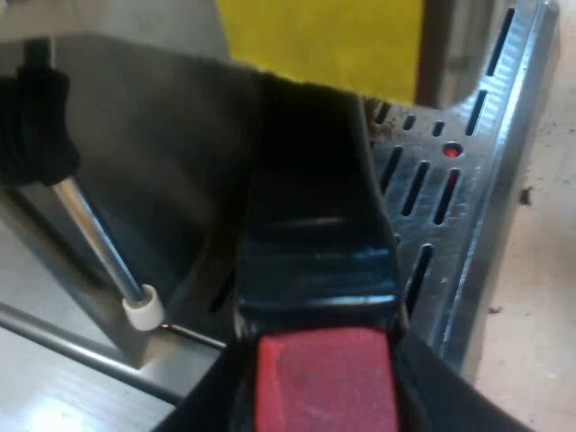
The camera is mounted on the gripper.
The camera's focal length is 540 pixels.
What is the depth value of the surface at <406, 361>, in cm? 9.3
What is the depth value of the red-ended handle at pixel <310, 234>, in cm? 8.3
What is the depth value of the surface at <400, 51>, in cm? 6.1
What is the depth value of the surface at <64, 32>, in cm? 8.5
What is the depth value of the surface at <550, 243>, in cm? 31.4
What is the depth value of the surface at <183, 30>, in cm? 7.4
